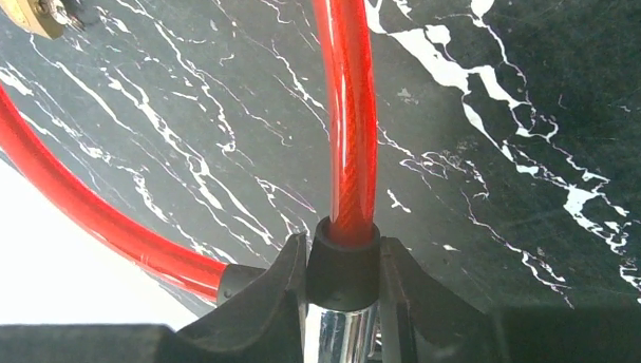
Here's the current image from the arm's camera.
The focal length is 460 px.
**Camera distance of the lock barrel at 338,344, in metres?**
Roughly 0.144 m from the viewpoint.

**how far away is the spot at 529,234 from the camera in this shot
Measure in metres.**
That's 0.184 m.

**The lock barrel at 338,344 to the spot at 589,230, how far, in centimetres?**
approx 10.4 cm

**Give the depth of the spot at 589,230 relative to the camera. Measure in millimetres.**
Somewhere near 165 mm.

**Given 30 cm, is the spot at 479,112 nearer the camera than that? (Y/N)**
Y

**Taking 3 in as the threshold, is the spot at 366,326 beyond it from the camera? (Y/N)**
Y

